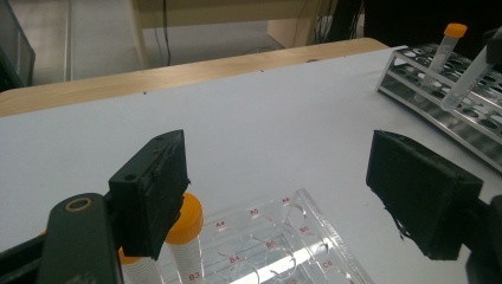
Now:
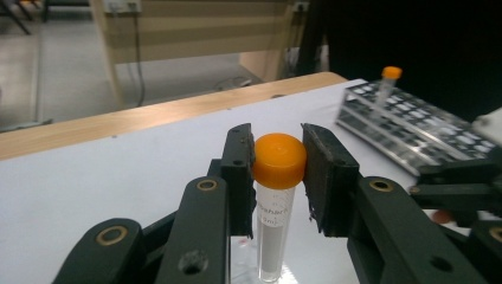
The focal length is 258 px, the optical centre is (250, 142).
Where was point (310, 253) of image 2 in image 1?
[349, 222]
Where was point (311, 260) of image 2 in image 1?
[351, 229]
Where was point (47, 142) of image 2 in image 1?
[80, 96]
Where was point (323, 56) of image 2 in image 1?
[359, 27]
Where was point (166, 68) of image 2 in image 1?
[192, 35]
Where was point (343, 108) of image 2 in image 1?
[389, 74]
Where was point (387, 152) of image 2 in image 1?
[438, 122]
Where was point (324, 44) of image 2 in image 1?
[362, 12]
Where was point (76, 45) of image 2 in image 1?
[104, 10]
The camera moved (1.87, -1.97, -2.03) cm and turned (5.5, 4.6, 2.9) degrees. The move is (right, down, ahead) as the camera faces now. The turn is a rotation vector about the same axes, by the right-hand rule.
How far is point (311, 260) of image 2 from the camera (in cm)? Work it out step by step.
In image 1: (351, 229)
Lens distortion: small
Without the rotation = (351, 229) rotated by (-5.5, -4.6, -2.9) degrees = (336, 250)
Parallax in x = 336 - 311 = 25 px
Pixels from centre = 336 - 250 = 86 px
Depth = (focal length · move right - pixels from centre · move ahead) / parallax = (258 · 1.87 - 86 · (-2.03)) / 25 = (482.46 - (-174.58)) / 25 = 657.04 / 25 = 26.3 cm
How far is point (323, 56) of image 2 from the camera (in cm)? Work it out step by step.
In image 1: (359, 27)
Lens distortion: small
Without the rotation = (359, 27) rotated by (-5.5, -4.6, -2.9) degrees = (327, 54)
Parallax in x = 327 - 323 = 4 px, too small to triangulate
Depth ≈ 157.9 cm
